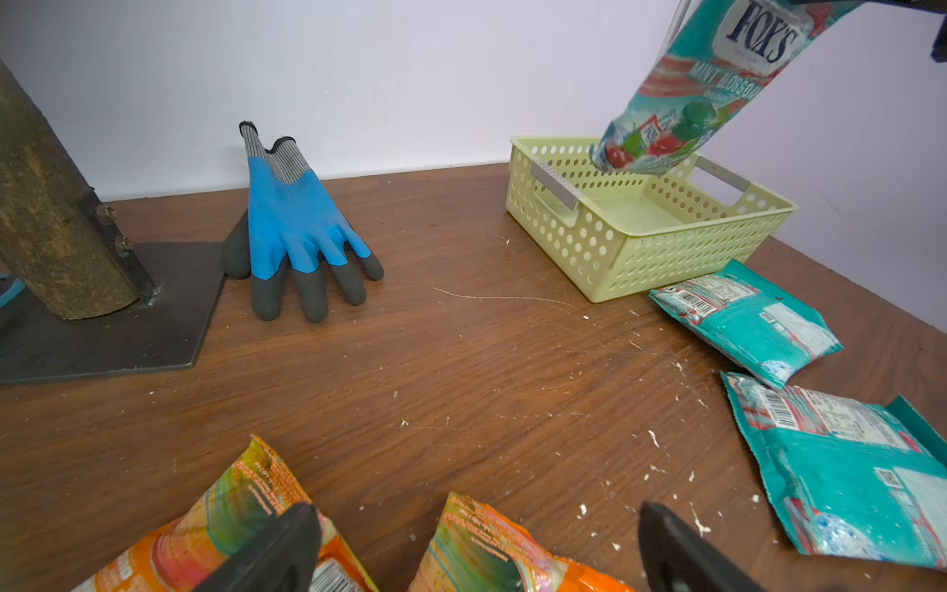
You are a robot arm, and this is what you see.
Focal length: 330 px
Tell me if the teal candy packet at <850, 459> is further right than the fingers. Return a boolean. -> true
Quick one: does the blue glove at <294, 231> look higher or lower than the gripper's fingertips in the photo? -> higher
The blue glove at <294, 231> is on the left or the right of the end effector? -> left
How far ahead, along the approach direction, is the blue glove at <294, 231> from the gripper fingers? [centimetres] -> 24.4 centimetres
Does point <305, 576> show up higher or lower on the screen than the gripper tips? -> lower
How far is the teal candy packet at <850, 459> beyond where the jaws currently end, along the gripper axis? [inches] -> 4.3 inches
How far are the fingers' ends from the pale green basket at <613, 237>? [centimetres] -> 26.4 centimetres
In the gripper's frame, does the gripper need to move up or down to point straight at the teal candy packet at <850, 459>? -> down
